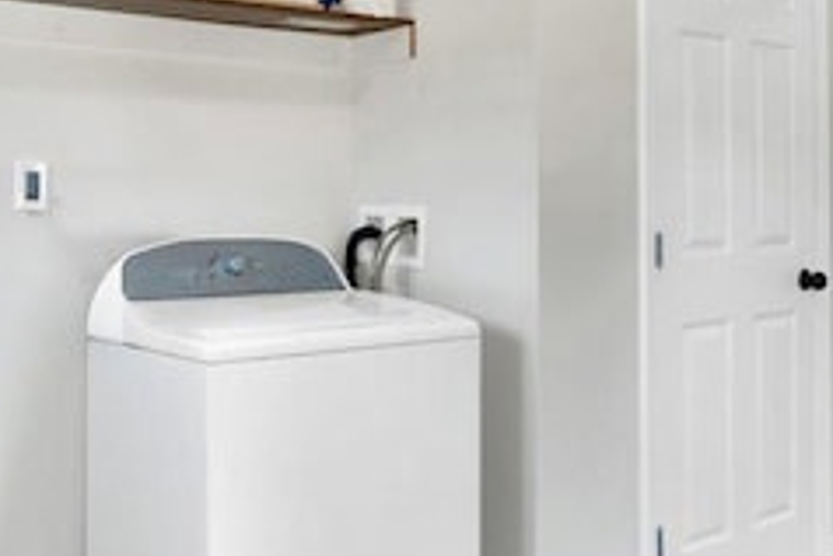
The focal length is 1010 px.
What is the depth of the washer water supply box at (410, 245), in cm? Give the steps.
Endpoints: (359, 220), (431, 220)
True size ~ 19.5 cm
Size in the image = 431 - 359 = 72 px
Distance = focal length * true size / size in the image = 1010 * 19.5 / 72 = 273.5 cm
